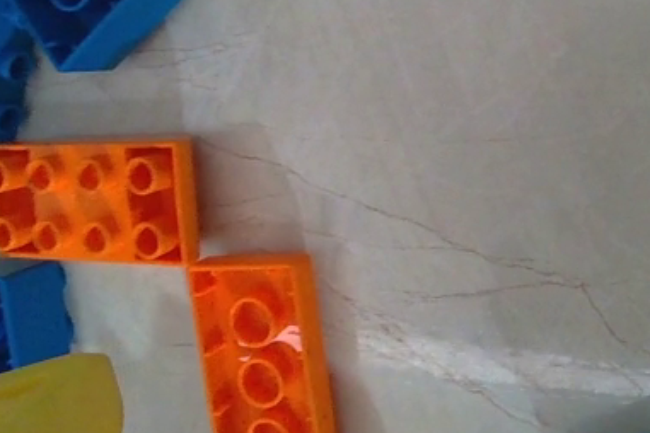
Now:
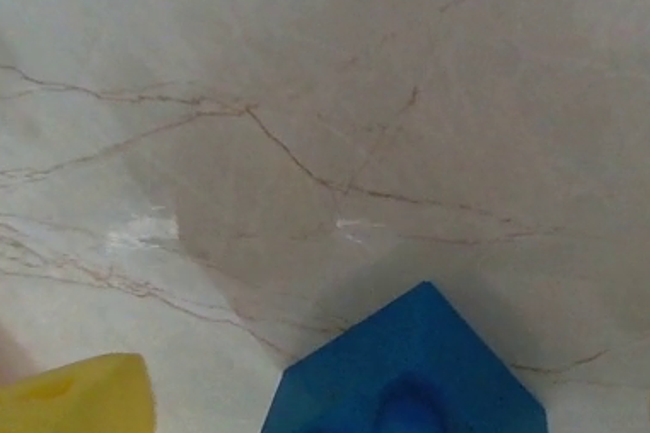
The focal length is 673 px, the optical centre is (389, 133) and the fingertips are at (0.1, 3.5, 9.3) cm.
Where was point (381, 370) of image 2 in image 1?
out of view
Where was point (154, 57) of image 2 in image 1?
[530, 242]
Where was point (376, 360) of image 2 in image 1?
out of view
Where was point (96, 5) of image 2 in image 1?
[501, 206]
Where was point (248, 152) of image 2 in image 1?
[575, 312]
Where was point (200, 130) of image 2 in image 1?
[546, 292]
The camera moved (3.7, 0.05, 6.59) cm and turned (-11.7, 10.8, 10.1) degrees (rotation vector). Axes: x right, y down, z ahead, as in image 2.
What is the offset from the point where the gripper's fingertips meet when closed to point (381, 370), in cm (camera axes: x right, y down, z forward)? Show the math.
Match in image 1: out of view, so can't triangulate
Estimated depth ≈ 9.0 cm
Right of the camera = (x - centre x) * depth / focal length = (381 - 389) * 9.0 / 673 = -0.1 cm
Down from the camera = (y - centre y) * depth / focal length = (370 - 133) * 9.0 / 673 = 3.2 cm
From the fingertips = (right, down, depth) - fingertips = (-0.1, 3.2, 9.0) - (0.1, 3.5, 9.3) = (-0.2, -0.3, -0.3) cm
Between the fingers? yes
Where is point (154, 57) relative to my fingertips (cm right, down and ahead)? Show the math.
Match in image 1: (530, 242)
Lens distortion: small
Corrected for the turn = (530, 242) rotated by (11.7, -10.8, -10.1) degrees = (405, 89)
Disparity in x = 405 - 154 = 251 px
Pixels from centre = 405 - 389 = 16 px
Depth = (focal length * move right - pixels from centre * move ahead) / disparity = (673 * 3.7 - 16 * 6.59) / 251 = (2490.1 - 105.44) / 251 = 2384.66 / 251 = 9.5 cm
Right of the camera = (x - centre x) * depth / focal length = (154 - 389) * 9.5 / 673 = -3.3 cm
Down from the camera = (y - centre y) * depth / focal length = (57 - 133) * 9.5 / 673 = -1.1 cm
From the fingertips = (right, down, depth) - fingertips = (-3.3, -1.1, 9.5) - (0.1, 3.5, 9.3) = (-3.4, -4.6, 0.2) cm
Between the fingers? no
